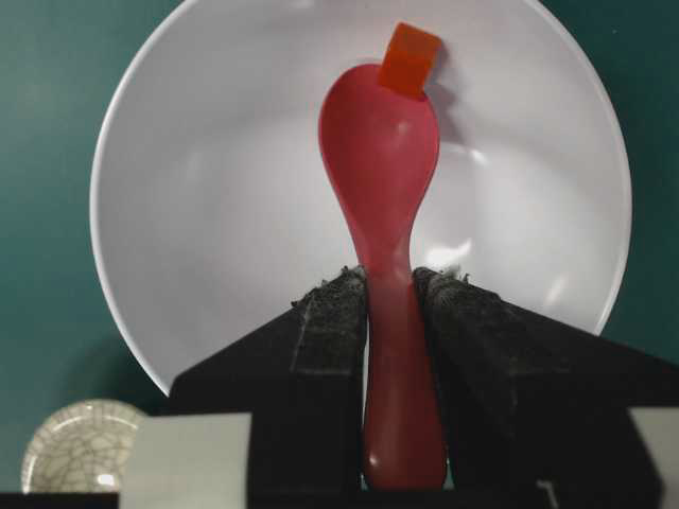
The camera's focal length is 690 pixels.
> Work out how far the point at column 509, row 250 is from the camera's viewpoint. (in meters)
Approx. 0.236 m.
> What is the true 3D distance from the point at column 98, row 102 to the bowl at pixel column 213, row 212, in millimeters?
Approx. 71 mm.
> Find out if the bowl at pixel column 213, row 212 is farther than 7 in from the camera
Yes.
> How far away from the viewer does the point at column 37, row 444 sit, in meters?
Approx. 0.254 m.
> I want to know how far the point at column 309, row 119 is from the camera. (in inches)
Approx. 10.0 in.
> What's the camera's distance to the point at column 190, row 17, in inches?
Approx. 8.0 in.
